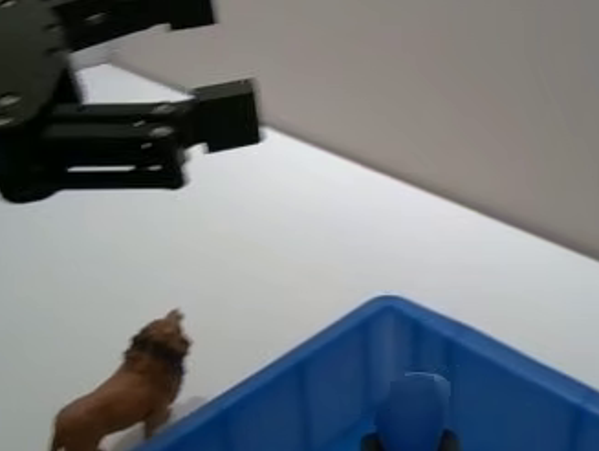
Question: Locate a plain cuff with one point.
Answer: not in frame

Question: Give a pixel on the lion, and its distance along the optical axis in meters.
Answer: column 118, row 407, 0.373 meters

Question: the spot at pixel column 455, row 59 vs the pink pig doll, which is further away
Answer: can't see any pink pig doll

